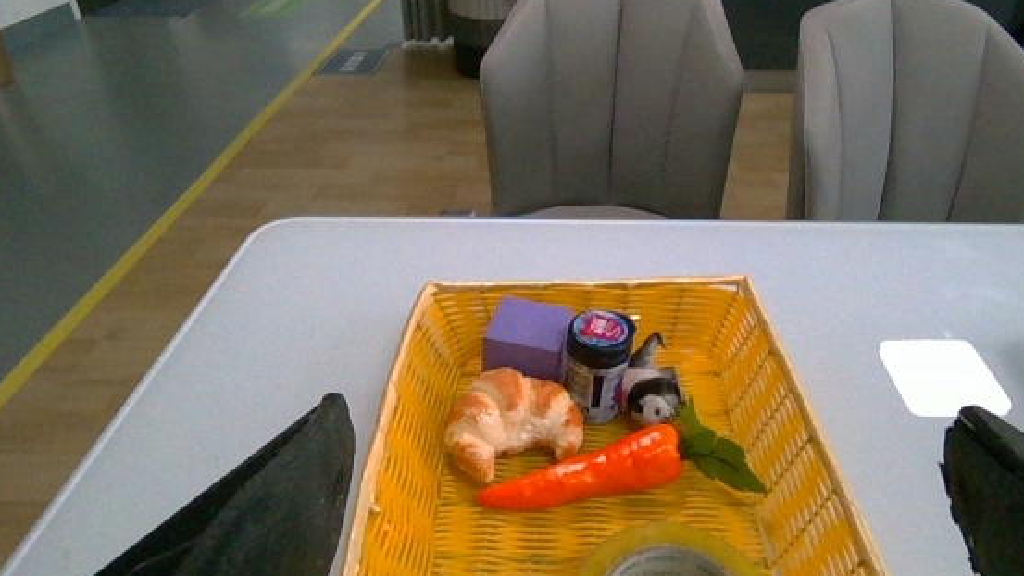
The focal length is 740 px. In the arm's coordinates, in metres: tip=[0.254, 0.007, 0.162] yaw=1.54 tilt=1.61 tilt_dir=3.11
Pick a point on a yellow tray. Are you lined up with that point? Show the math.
Yellow tray: at (836, 558)
Spot straight below the gripper: below the image
Error right in the image ≈ 0.148 m
Error up in the image ≈ 0.212 m
Image right, in the arm's axes = (cos(yaw), sin(yaw)) = (cos(1.54), sin(1.54)) = (0.031, 1.000)
Image up, in the arm's axes = (-sin(yaw), cos(yaw)) = (-1.000, 0.031)
Move = error right · image right + error up · image up = 0.148 · (0.031, 1.000) + 0.212 · (-1.000, 0.031) = (-0.207, 0.155) m
Goal = tip + move = (0.254, 0.007) + (-0.207, 0.155) = (0.047, 0.162) m
Length of the move = √((-0.207)² + 0.155²) = 0.259 m
Lined up (within 0.02 m)? 0.259 ≥ 0.02, so no
